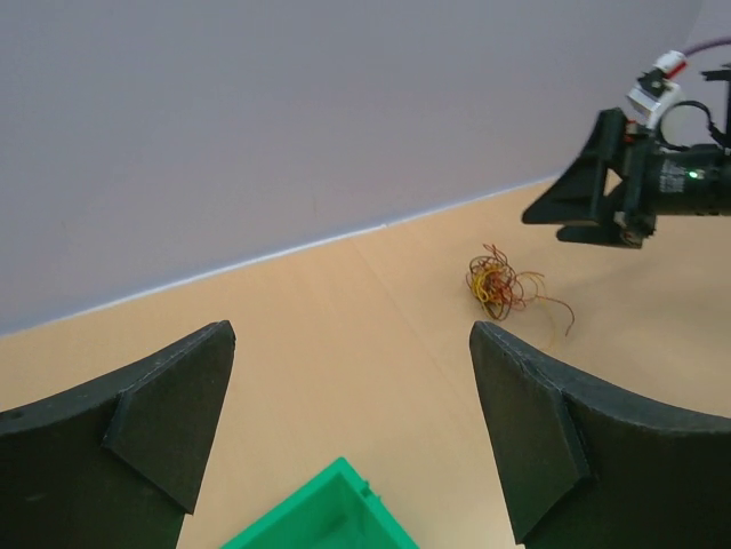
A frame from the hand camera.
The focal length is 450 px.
(1) Tell me the sideways distance I'd have to cover to line up with the green box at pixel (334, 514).
(a) right 2.3 centimetres
(b) left 2.3 centimetres
Solution: b
